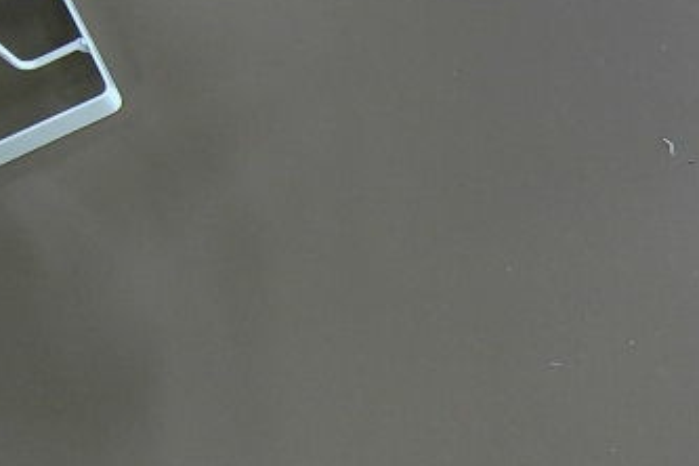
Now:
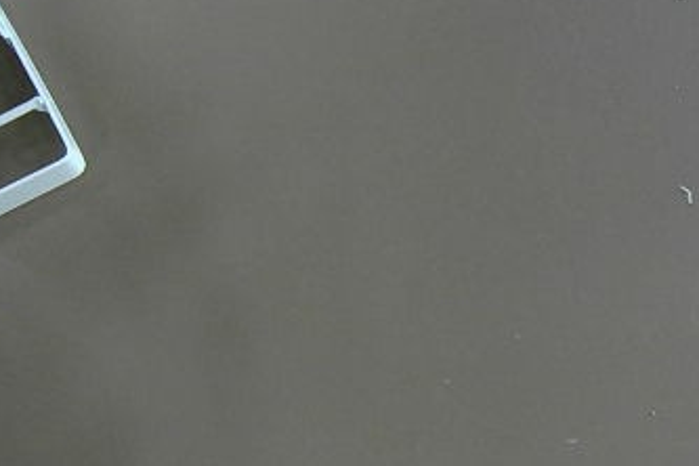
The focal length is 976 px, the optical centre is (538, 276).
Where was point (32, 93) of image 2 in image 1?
[76, 35]
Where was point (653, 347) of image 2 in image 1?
[633, 282]
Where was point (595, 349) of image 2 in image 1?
[579, 282]
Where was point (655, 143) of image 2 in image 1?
[642, 99]
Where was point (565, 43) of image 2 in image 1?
[562, 5]
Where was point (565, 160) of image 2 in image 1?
[559, 112]
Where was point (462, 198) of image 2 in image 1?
[463, 143]
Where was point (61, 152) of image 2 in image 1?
[101, 89]
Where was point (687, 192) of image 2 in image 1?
[669, 144]
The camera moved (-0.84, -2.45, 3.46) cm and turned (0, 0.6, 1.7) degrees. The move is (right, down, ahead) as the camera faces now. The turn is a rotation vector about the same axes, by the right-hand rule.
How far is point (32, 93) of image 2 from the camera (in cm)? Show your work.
In image 1: (76, 35)
Lens distortion: small
Without the rotation = (76, 35) rotated by (0, -0.6, -1.7) degrees = (56, 48)
Parallax in y = 48 − 93 = -45 px
Pixels from centre = 48 − 276 = -228 px
Depth = (focal length × move down − pixels from centre × move ahead) ÷ parallax = (976 × (-2.45) − (-228) × 3.46) ÷ (-45) = (-2391.2 − (-788.88)) ÷ (-45) = -1602.32 ÷ (-45) = 35.6 cm
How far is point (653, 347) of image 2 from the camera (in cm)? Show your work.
In image 1: (633, 282)
Lens distortion: small
Without the rotation = (633, 282) rotated by (0, -0.6, -1.7) degrees = (623, 279)
Parallax in y = 279 − 347 = -68 px
Pixels from centre = 279 − 276 = 3 px
Depth = (focal length × move down − pixels from centre × move ahead) ÷ parallax = (976 × (-2.45) − 3 × 3.46) ÷ (-68) = (-2391.2 − 10.38) ÷ (-68) = -2401.58 ÷ (-68) = 35.3 cm
